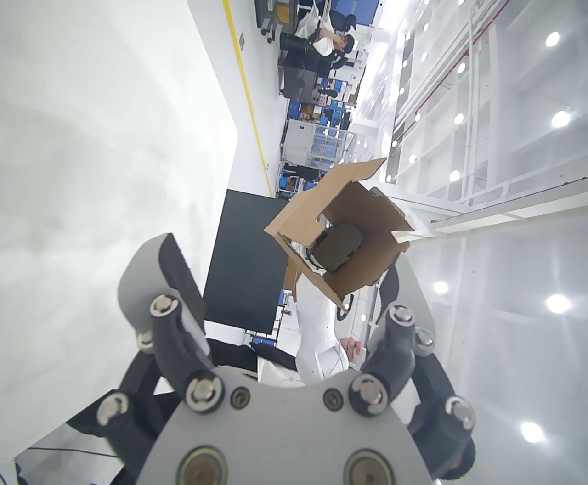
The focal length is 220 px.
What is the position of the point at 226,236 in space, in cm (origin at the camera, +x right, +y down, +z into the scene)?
(-32.4, -4.6, 118.8)

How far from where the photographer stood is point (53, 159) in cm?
18.4

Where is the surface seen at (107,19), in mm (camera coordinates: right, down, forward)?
(-182, -229, 193)

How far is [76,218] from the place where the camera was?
0.720 feet

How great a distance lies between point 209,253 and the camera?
0.625 metres

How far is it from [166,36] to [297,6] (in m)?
2.837

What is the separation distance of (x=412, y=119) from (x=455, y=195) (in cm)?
295.6

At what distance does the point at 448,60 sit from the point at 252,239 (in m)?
7.523

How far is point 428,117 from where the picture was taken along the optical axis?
20.005ft

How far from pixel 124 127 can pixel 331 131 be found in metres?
6.795

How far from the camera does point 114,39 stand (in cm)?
20.9

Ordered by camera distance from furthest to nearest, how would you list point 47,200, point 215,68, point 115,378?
1. point 215,68
2. point 115,378
3. point 47,200

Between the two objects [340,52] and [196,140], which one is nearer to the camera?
[196,140]

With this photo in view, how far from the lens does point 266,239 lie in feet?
3.942

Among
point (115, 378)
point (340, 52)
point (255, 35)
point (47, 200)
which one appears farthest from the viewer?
point (340, 52)

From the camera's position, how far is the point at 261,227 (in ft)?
3.955

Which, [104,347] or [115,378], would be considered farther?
[115,378]

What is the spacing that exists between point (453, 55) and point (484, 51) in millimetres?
887

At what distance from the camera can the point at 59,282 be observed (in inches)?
8.39

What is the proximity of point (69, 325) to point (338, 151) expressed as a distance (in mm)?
6827

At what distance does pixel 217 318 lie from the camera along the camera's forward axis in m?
1.156

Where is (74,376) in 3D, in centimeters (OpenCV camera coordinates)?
(-25.9, 16.0, 24.5)

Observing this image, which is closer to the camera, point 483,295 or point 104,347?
point 104,347
